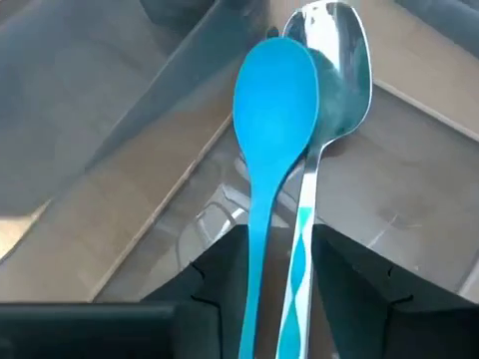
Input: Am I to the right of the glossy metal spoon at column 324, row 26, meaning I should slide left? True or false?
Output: False.
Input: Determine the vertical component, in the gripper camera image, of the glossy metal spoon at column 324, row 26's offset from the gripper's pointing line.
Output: 0.069 meters up.
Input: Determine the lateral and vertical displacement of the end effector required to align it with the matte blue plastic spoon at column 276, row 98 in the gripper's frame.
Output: 0.001 meters right, then 0.041 meters up.
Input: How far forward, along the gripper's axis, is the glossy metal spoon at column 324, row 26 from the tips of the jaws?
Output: Approx. 0.052 meters.
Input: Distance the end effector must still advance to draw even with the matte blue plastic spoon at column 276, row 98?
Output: Approx. 0.038 meters.
